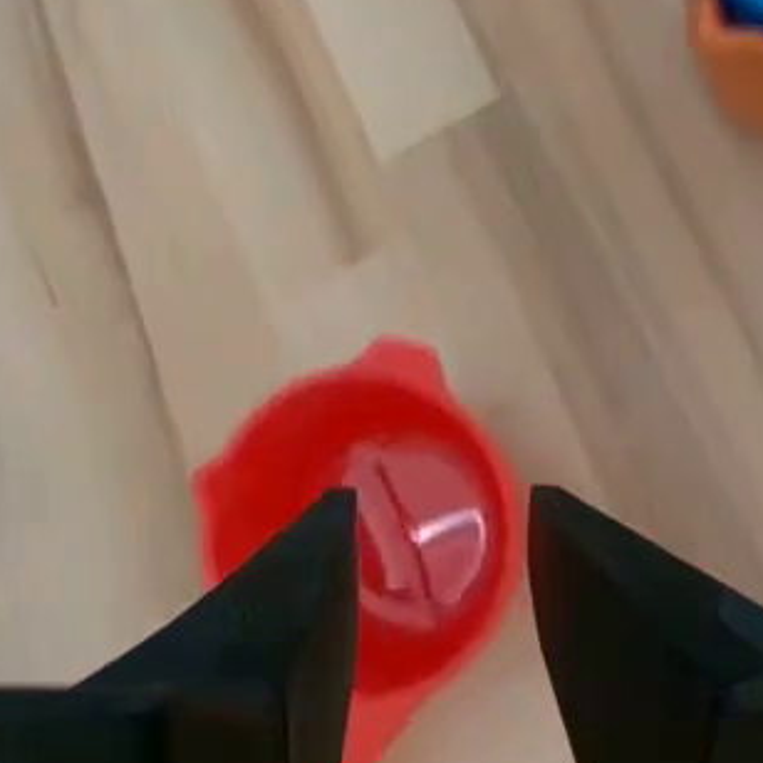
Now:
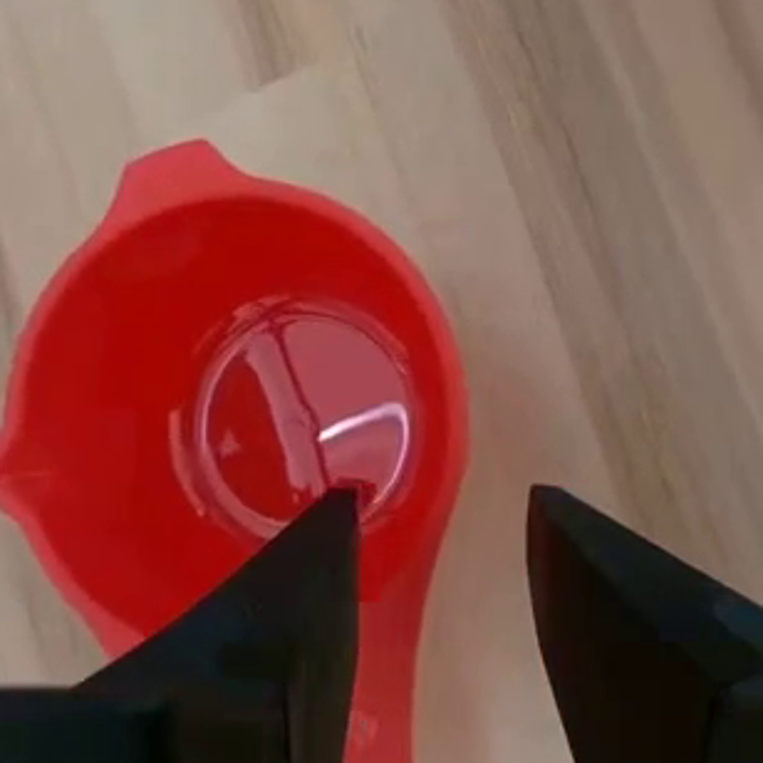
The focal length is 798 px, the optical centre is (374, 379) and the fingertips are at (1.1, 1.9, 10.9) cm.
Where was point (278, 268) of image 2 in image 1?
[377, 412]
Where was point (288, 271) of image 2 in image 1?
[384, 413]
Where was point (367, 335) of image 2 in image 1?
[445, 459]
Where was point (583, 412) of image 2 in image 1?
[599, 498]
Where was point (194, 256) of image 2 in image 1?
[322, 405]
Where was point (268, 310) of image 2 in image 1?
[374, 444]
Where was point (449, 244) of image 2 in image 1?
[489, 376]
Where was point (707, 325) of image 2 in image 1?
[685, 426]
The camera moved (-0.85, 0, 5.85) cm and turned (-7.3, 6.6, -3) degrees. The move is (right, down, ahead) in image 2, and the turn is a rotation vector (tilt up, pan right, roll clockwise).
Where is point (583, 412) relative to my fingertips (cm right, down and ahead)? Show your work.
Match in image 1: (599, 498)
Lens distortion: small
With the camera's turn undone = (599, 498) rotated by (7.3, -6.6, 3) degrees = (497, 403)
Parallax in x = 497 - 583 = -86 px
Pixels from centre = 497 - 374 = 123 px
Depth = (focal length * move right - pixels from centre * move ahead) / parallax = (798 * (-0.85) - 123 * 5.85) / (-86) = (-678.3 - 719.55) / (-86) = -1397.85 / (-86) = 16.3 cm
Right of the camera = (x - centre x) * depth / focal length = (583 - 374) * 16.3 / 798 = 4.3 cm
Down from the camera = (y - centre y) * depth / focal length = (412 - 379) * 16.3 / 798 = 0.7 cm
From the fingertips = (right, down, depth) - fingertips = (4.3, 0.7, 16.3) - (1.1, 1.9, 10.9) = (3.2, -1.2, 5.4) cm
Is that point where the fingertips would close? no
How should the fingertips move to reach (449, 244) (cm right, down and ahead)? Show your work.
Match in image 1: (489, 376)
Lens distortion: small
With the camera's turn undone = (489, 376) rotated by (7.3, -6.6, 3) degrees = (399, 278)
Parallax in x = 399 - 449 = -50 px
Pixels from centre = 399 - 374 = 25 px
Depth = (focal length * move right - pixels from centre * move ahead) / parallax = (798 * (-0.85) - 25 * 5.85) / (-50) = (-678.3 - 146.25) / (-50) = -824.55 / (-50) = 16.5 cm
Right of the camera = (x - centre x) * depth / focal length = (449 - 374) * 16.5 / 798 = 1.6 cm
Down from the camera = (y - centre y) * depth / focal length = (244 - 379) * 16.5 / 798 = -2.8 cm
From the fingertips = (right, down, depth) - fingertips = (1.6, -2.8, 16.5) - (1.1, 1.9, 10.9) = (0.5, -4.7, 5.6) cm
Is that point where the fingertips would close? no
